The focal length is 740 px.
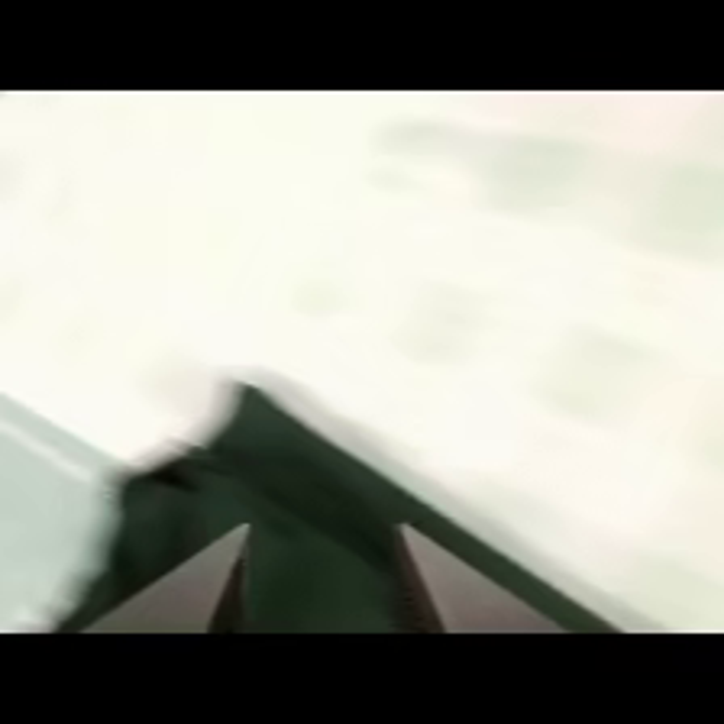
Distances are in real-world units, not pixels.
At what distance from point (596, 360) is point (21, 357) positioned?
1.235ft

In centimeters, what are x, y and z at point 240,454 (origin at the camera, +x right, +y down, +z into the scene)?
(-3.8, 2.7, 39.0)

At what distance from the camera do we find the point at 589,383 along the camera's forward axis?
12.30 inches

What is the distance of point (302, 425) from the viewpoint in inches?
14.82

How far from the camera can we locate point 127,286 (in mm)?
468

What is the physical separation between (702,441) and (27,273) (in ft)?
1.43

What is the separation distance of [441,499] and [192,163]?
0.26 m

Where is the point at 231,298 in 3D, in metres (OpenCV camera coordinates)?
(-0.047, -0.060, 0.422)

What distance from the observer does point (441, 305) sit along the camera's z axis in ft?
1.16

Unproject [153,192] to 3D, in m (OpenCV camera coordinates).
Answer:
(-0.101, -0.134, 0.469)

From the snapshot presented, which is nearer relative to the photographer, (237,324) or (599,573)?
(599,573)

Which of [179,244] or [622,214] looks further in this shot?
[179,244]

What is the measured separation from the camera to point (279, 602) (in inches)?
14.10

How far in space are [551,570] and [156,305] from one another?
0.27 meters

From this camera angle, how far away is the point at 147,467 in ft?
1.40

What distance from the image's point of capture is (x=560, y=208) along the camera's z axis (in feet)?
1.09

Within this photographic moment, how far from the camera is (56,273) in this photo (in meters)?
0.51

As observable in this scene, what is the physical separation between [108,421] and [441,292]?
0.22 metres

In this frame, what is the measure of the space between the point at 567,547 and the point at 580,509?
0.055 feet

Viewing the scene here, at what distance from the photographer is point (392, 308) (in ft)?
1.20
